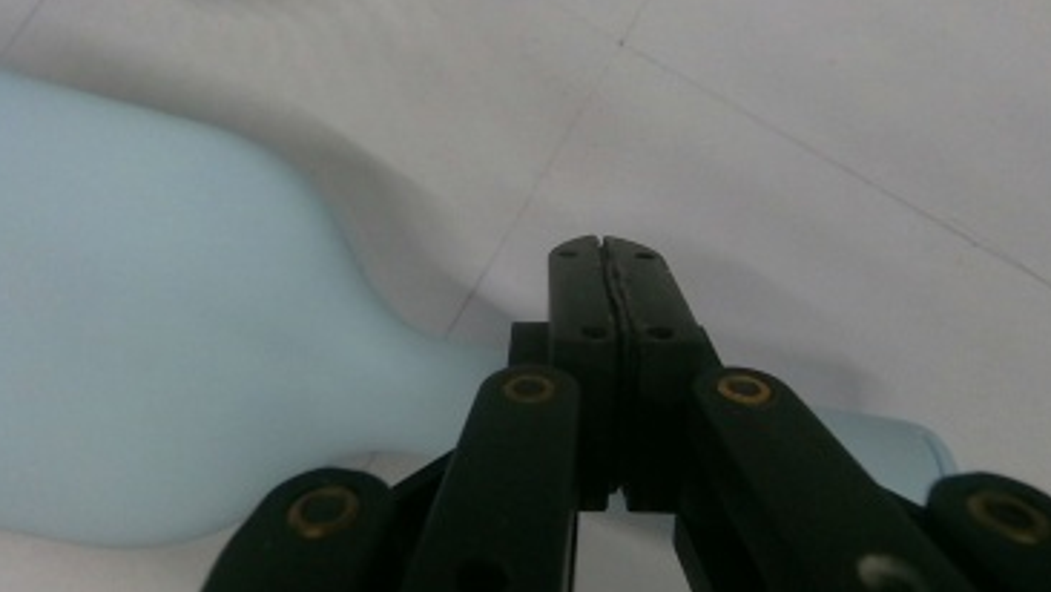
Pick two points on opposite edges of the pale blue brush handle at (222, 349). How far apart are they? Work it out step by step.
Physical size ≈ 6.3 cm
Edges: (222, 133), (222, 524)
Size in pixels = 524 - 133 = 391 px
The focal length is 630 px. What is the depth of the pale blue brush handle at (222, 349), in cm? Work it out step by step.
Depth = focal length · physical size / size in pixels = 630 · 6.3 / 391 = 10.2 cm
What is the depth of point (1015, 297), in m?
0.137
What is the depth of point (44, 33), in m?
0.140
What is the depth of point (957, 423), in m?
0.135
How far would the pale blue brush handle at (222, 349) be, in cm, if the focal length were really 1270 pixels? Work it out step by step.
Depth = focal length · physical size / size in pixels = 1270 · 6.3 / 391 = 20.5 cm
